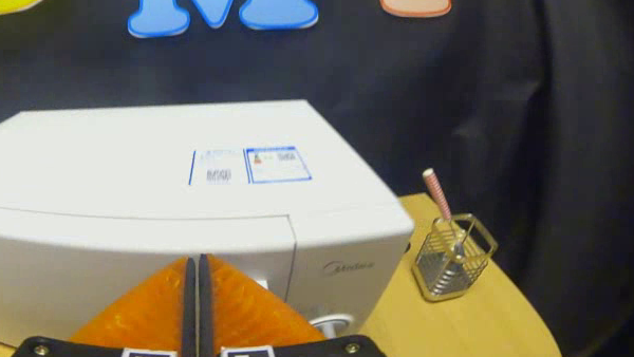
[request] Check: the spot at (441, 62) nearer than 110cm to camera? Write 1 for yes and 0 for no.
[reply] 1
[request] Which is nearer in depth, the single striped straw @ (436, 190) or the spot at (116, 73)?
[reply] The single striped straw @ (436, 190).
[request] Please determine how far apart the single striped straw @ (436, 190) and the spot at (347, 351) are.
[reply] 39.7cm.
[request] What's the 3D distance the spot at (451, 183) to the spot at (49, 349)?
[reply] 84.1cm.
[request] Give the depth of the spot at (252, 265) relative to the camera.
[reply] 17.7cm.
[request] Between the spot at (116, 73) and the spot at (252, 265), how far is it?
[reply] 54.4cm.
